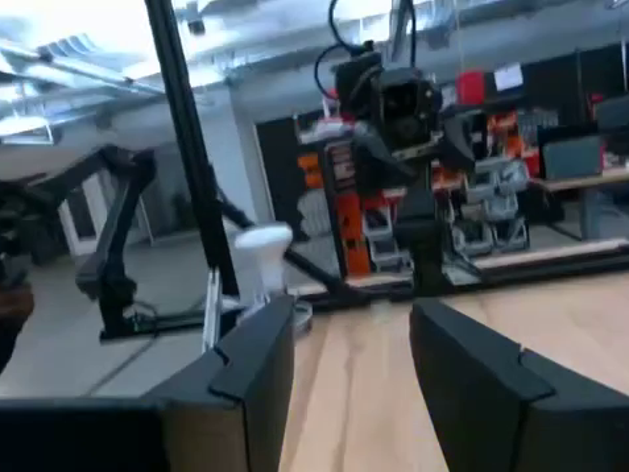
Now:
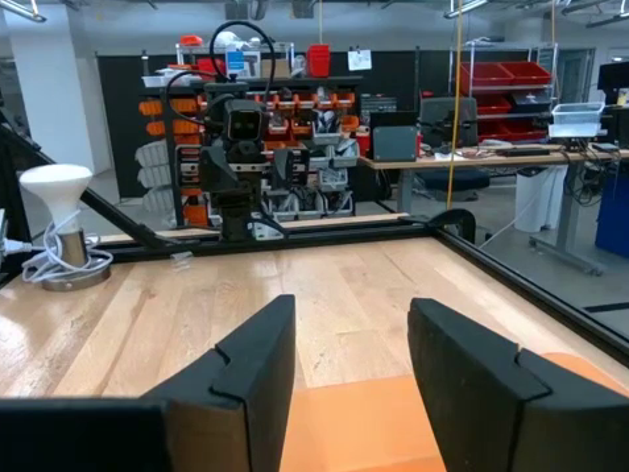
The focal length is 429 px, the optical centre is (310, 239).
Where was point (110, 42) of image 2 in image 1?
[265, 110]
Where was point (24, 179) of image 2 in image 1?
[241, 243]
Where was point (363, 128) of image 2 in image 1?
[528, 148]
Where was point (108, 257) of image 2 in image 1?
[308, 310]
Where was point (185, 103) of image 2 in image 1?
[340, 151]
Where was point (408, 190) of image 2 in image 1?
[593, 209]
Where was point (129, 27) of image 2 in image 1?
[281, 93]
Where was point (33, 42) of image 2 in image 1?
[207, 123]
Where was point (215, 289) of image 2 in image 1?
hidden
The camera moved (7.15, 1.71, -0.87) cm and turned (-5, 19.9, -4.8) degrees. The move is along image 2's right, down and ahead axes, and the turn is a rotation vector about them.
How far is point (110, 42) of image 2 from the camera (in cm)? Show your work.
In image 1: (265, 110)
Lens distortion: small
Without the rotation = (265, 110) rotated by (5, -19.9, 4.8) degrees = (112, 41)
Shift in x = 112 - 110 = 2 px, too small to triangulate
Depth by eye ≈ 450.2 cm
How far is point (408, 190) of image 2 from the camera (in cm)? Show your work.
In image 1: (593, 209)
Lens distortion: small
Without the rotation = (593, 209) rotated by (5, -19.9, 4.8) degrees = (417, 193)
Shift in x = 417 - 408 = 9 px, too small to triangulate
Depth by eye ≈ 265.7 cm
